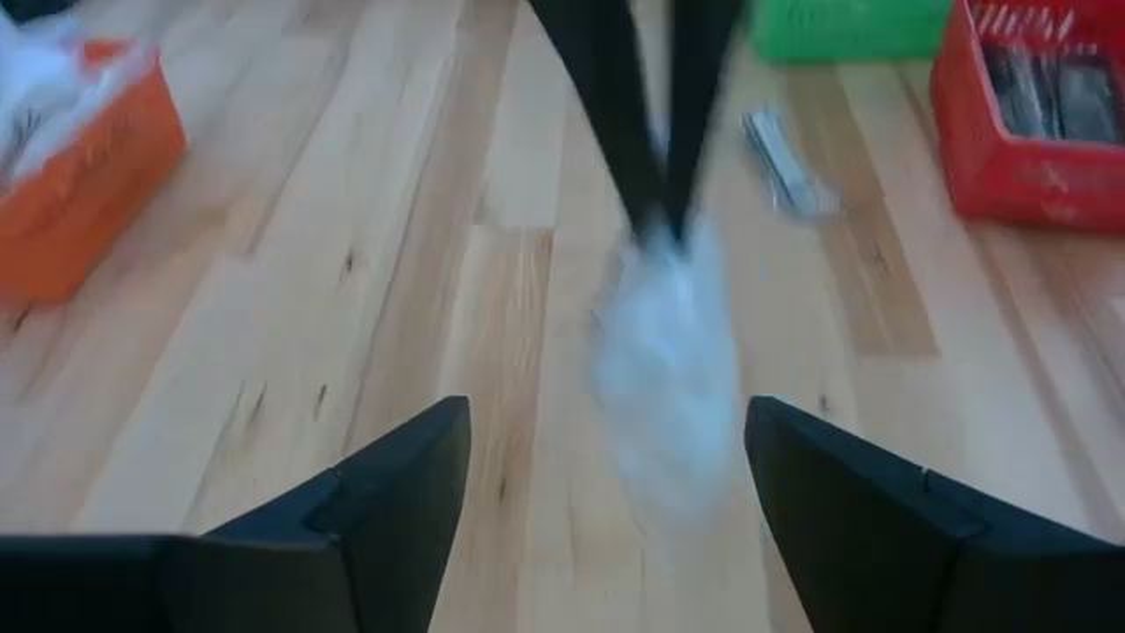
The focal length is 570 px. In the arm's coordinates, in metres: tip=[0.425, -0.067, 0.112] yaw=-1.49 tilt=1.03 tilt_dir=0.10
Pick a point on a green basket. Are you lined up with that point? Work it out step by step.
Green basket: at (802, 29)
Going straight down, the gripper lands at: (609, 584)
Error right in the picture ≈ 0.138 m
Error up in the picture ≈ 0.322 m
Picture right, in the arm's axes = (cos(yaw), sin(yaw)) = (cos(-1.49), sin(-1.49)) = (0.081, -0.997)
Picture up, in the arm's axes = (-sin(yaw), cos(yaw)) = (0.997, 0.081)
Move = error right * picture right + error up * picture up = 0.138 * (0.081, -0.997) + 0.322 * (0.997, 0.081) = (0.332, -0.112) m
Goal = tip + move = (0.425, -0.067) + (0.332, -0.112) = (0.757, -0.179) m
Length of the move = sqrt(0.332^2 + (-0.112)^2) = 0.350 m
Lined up (within 0.02 m)? 0.350 >= 0.02, so no
